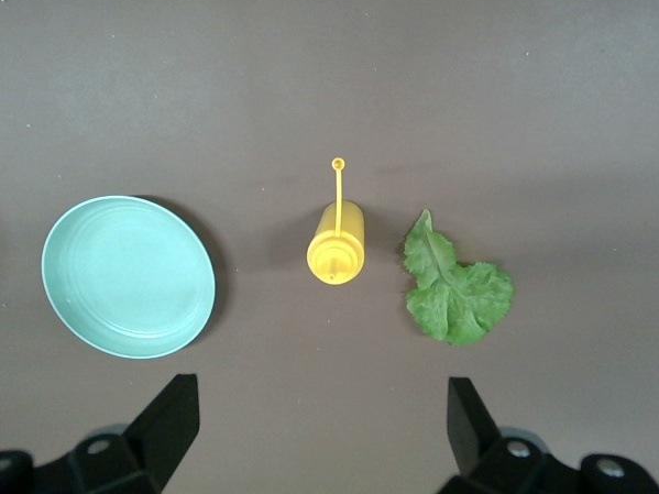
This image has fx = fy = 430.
**Question:** Tell me whether the jaws would still fall short of the mint-green plate located at (130, 276) once pushed 18 centimeters along their axis.
**Answer:** Yes.

**Question:** Fingertips to the yellow squeeze bottle located at (335, 245), what's the distance?
**Answer:** 18.2 centimeters.

**Question:** Figure out whether the mint-green plate located at (130, 276) lies left or right of the hand.
**Answer:** Left.

